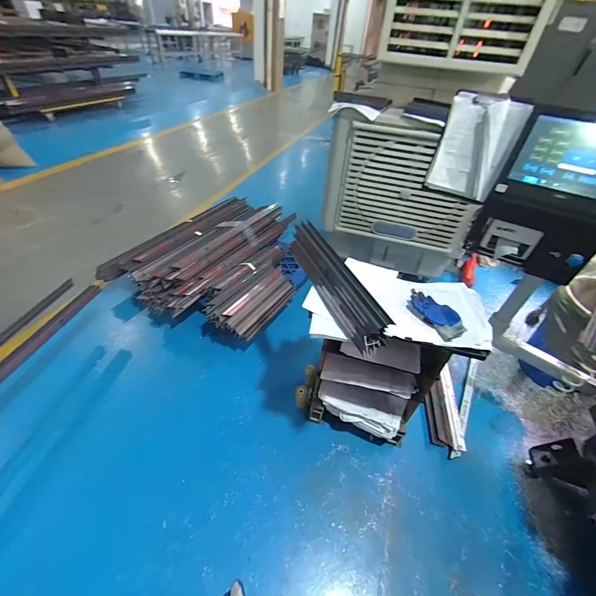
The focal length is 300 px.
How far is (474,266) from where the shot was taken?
2510mm

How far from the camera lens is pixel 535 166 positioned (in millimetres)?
889

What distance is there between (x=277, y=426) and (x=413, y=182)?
158.8 centimetres

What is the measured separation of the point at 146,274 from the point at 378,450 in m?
1.62

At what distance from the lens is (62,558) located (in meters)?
1.05

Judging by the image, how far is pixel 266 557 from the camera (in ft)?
3.68

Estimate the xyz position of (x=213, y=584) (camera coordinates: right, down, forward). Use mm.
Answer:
(-301, 1024, 1056)

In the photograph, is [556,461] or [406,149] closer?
[556,461]

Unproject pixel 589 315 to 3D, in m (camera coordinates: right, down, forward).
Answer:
(1.437, 0.085, 1.455)

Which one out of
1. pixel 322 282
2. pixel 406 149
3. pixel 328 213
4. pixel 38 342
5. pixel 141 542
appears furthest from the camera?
pixel 328 213

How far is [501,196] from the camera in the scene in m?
1.00

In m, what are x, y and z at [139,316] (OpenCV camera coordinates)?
(-1.078, 0.127, 2.005)

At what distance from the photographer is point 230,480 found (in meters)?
1.33

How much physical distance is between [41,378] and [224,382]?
904 mm

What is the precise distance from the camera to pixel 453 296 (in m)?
1.10

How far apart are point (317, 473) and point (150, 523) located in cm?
70.8

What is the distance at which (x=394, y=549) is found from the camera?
1.16 meters

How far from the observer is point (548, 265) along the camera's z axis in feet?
3.47

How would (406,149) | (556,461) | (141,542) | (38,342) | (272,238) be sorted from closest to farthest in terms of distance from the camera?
(141,542), (556,461), (38,342), (406,149), (272,238)

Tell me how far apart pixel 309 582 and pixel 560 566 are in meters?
1.00

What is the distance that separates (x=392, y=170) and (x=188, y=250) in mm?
1367

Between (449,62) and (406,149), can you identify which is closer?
(449,62)

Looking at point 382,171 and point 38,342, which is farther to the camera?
point 382,171
